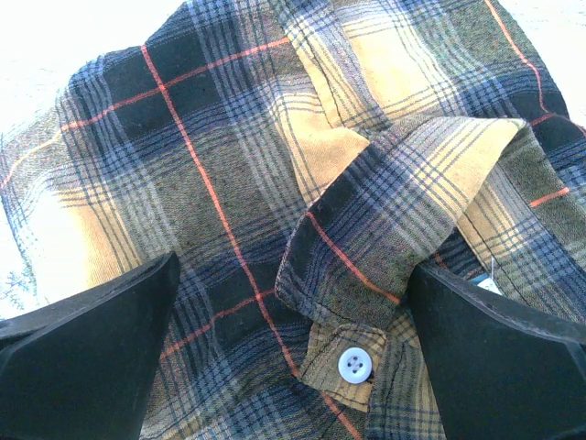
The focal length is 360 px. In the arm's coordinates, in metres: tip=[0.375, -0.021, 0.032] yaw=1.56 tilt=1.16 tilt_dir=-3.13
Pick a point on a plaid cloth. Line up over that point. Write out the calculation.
Plaid cloth: at (312, 147)
Spot straight below the gripper: (290, 264)
Offset right in the image ≈ 0.010 m
Offset up in the image ≈ 0.044 m
Image right, in the arm's axes = (cos(yaw), sin(yaw)) = (cos(1.56), sin(1.56)) = (0.011, 1.000)
Image up, in the arm's axes = (-sin(yaw), cos(yaw)) = (-1.000, 0.011)
Move = offset right × image right + offset up × image up = 0.010 × (0.011, 1.000) + 0.044 × (-1.000, 0.011) = (-0.044, 0.010) m
Goal = tip + move = (0.375, -0.021) + (-0.044, 0.010) = (0.331, -0.011) m
Distance to move = √((-0.044)² + 0.010²) = 0.045 m
Already lined up (within 0.02 m)? 0.045 ≥ 0.02, so no
